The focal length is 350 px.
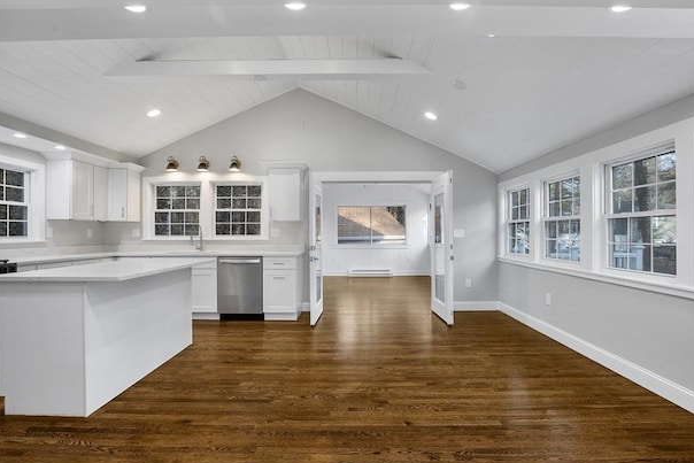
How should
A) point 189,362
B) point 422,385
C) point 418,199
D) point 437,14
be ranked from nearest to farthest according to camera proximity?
point 437,14, point 422,385, point 189,362, point 418,199

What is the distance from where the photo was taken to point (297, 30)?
2.11m

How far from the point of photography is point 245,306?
16.1 ft

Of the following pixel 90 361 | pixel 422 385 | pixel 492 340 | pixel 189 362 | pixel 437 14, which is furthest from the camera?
pixel 492 340

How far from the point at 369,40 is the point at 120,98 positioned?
111 inches

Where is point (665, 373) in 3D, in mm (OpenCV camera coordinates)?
(2340, 1045, 2607)

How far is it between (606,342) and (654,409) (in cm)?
85

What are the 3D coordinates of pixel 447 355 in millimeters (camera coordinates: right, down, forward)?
(993, 1224, 3504)

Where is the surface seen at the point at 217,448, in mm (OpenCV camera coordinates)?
(-729, 1225, 2010)

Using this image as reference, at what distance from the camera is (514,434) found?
2129 mm

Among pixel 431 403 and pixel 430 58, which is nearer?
pixel 431 403

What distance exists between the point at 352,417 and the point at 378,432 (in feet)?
0.76

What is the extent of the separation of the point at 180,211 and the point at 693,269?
5.92 metres

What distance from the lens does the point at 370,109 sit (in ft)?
16.9

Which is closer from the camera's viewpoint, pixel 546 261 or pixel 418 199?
pixel 546 261

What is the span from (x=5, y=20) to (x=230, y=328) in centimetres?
357

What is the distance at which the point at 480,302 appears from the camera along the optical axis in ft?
17.9

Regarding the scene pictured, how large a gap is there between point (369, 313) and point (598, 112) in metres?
3.72

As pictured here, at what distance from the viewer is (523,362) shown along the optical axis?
10.8 ft

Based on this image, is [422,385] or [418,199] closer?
[422,385]

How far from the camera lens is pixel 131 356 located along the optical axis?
9.20 feet

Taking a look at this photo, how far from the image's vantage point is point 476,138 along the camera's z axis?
4539 mm

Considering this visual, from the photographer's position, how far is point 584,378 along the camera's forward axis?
2.94 metres
